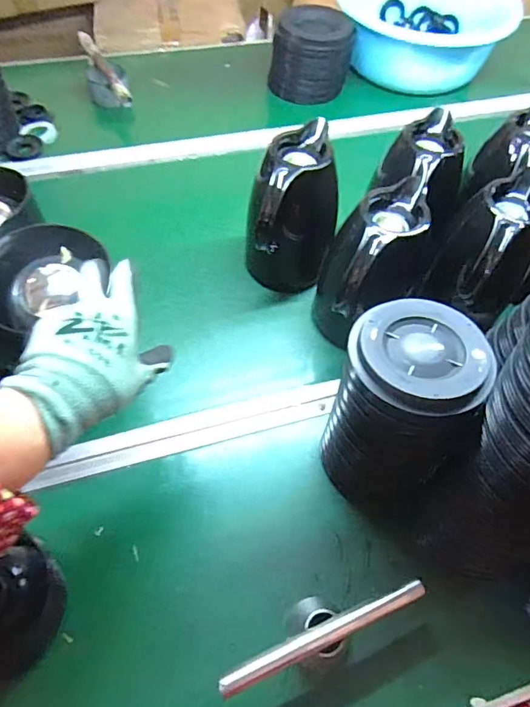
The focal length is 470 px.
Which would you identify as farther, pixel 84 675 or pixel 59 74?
pixel 59 74

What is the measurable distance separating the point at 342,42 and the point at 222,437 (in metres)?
0.83

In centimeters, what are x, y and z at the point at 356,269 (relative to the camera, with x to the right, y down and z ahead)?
(9.8, -9.1, 50.7)

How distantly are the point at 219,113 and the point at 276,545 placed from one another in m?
0.88

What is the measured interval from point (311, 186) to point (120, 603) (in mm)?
539

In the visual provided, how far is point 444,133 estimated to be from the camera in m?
0.61

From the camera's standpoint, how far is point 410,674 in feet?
1.50

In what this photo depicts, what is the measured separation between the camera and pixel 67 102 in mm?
912

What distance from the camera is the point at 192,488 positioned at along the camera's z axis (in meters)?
0.55

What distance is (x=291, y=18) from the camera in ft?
3.03

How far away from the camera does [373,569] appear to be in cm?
50.8

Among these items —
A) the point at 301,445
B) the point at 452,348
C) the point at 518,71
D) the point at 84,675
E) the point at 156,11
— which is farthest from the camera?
the point at 156,11

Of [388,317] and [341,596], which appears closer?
[388,317]

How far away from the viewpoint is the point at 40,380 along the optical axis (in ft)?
1.06

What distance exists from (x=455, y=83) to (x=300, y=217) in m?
0.67

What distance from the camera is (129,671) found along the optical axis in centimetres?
45.4

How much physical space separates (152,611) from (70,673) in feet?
0.29

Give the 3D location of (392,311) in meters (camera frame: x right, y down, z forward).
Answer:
(0.115, -0.038, 0.425)

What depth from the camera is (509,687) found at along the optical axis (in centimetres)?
45.6

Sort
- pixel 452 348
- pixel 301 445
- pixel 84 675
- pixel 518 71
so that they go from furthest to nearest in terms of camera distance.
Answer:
pixel 518 71 > pixel 301 445 > pixel 84 675 > pixel 452 348

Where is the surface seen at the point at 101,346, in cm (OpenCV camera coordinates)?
(-12.2, -0.5, 35.1)

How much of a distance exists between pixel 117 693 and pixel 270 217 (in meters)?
0.52
